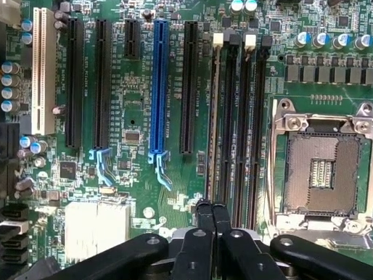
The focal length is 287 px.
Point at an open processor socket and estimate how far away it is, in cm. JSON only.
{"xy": [323, 166], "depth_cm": 20.0}
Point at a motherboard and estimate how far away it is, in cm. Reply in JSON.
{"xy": [136, 93], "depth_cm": 20.6}
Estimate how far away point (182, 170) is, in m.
0.207
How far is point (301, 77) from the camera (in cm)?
19.6
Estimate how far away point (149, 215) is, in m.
0.210
